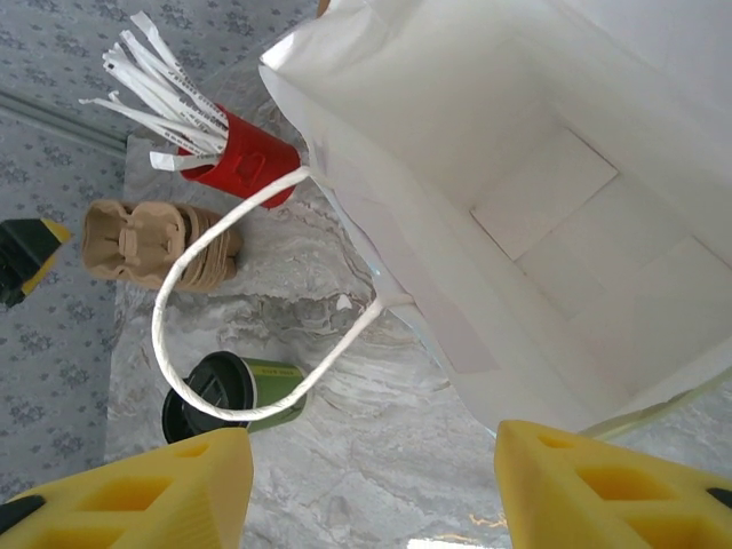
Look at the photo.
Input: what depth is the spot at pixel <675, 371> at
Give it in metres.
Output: 0.319 m
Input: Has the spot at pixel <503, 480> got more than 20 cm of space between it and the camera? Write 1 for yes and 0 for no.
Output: 0
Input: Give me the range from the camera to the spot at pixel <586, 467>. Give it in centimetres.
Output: 7.0 cm
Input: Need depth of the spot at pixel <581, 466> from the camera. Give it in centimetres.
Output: 7.0 cm
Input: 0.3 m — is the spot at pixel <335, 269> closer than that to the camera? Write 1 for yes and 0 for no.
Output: 0
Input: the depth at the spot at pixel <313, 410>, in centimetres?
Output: 50.5 cm
